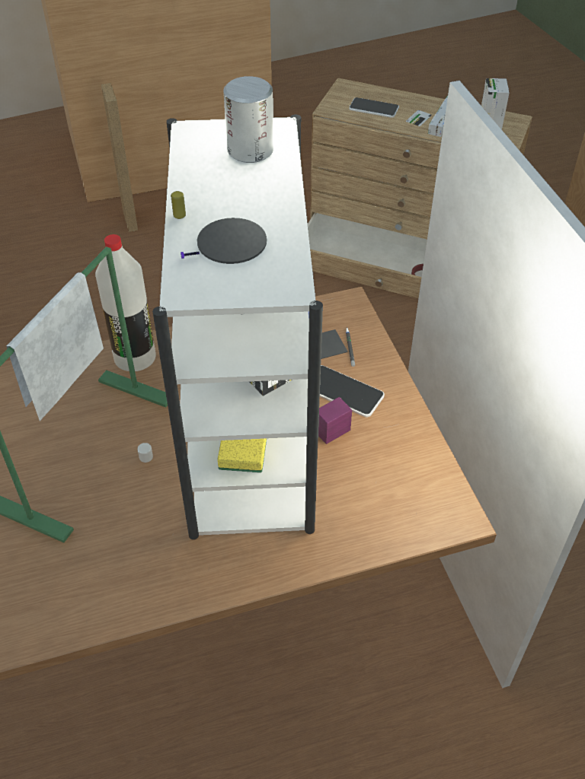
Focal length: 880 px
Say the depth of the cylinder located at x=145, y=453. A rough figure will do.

approx. 5 feet

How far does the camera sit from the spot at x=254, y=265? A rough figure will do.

approx. 4 feet

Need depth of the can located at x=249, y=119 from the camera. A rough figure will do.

approx. 4 feet

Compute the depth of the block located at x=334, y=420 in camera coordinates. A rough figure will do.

approx. 5 feet

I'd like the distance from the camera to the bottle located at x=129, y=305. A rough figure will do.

approx. 6 feet

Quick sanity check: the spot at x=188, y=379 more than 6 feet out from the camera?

no

